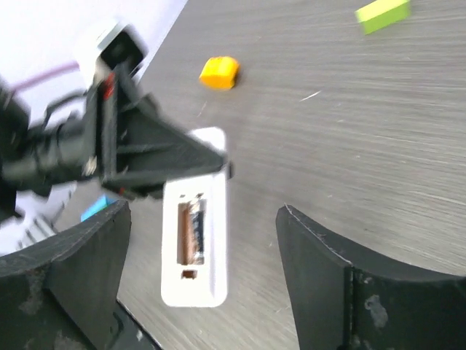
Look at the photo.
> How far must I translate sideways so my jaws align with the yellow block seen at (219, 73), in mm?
Estimate: 18 millimeters to the right.
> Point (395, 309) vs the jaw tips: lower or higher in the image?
In the image, point (395, 309) appears lower than the jaw tips.
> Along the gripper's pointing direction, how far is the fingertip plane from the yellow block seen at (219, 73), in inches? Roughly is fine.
About 14 inches, forward only.
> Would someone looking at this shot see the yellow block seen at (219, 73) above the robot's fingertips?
Yes.
